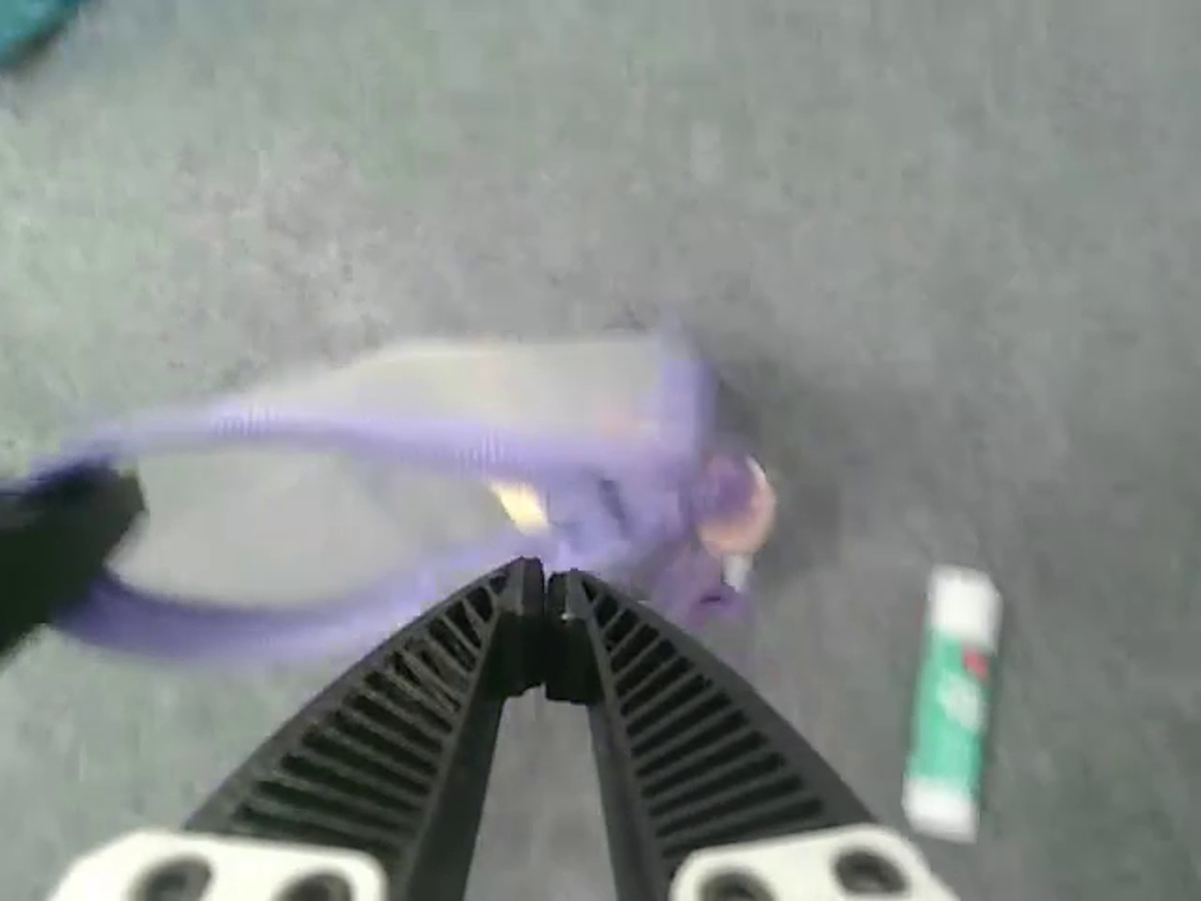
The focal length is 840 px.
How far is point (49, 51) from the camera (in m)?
0.511
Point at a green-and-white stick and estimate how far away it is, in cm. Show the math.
Location: (948, 702)
Edges: (937, 836), (968, 569)
Size in pixels = sqrt((968 - 937)^2 + (836 - 569)^2) = 269 px
Physical size ≈ 8.9 cm
Depth = focal length * physical size / size in pixels = 840 * 8.9 / 269 = 27.8 cm
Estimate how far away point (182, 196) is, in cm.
44.1
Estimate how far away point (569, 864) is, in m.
0.291
